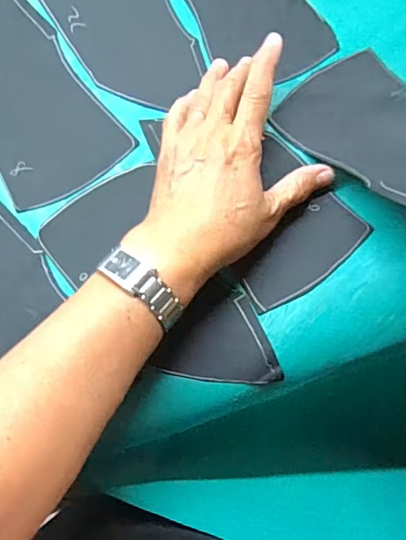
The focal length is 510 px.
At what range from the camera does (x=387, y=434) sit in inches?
18.48

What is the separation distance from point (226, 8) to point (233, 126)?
5.08 inches

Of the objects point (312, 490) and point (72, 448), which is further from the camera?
point (312, 490)

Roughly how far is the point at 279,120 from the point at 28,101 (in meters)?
0.184

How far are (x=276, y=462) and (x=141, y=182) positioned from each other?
27.6 centimetres

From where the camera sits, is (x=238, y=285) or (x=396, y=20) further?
(x=396, y=20)

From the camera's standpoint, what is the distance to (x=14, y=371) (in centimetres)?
26.1

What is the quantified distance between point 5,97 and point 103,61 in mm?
78

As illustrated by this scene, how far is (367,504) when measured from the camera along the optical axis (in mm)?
444

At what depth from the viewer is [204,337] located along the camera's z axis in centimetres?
34.2

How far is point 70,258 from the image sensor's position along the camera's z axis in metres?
0.357

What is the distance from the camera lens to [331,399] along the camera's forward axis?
46.2 cm

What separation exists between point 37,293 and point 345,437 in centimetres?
30.9

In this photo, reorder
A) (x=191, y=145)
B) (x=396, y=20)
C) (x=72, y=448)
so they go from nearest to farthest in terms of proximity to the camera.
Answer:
(x=72, y=448), (x=191, y=145), (x=396, y=20)

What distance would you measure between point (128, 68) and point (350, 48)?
16.7 centimetres

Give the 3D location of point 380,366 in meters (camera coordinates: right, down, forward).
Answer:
(0.160, 0.089, 0.463)

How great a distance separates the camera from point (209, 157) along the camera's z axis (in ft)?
1.065

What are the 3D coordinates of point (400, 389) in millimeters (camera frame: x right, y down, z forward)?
(180, 110, 466)

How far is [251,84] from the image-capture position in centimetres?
34.4

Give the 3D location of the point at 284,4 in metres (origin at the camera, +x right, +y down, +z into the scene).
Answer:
(0.061, -0.202, 0.404)

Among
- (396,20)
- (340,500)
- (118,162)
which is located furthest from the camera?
(340,500)

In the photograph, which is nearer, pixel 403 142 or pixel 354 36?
pixel 403 142

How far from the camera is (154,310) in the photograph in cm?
29.0
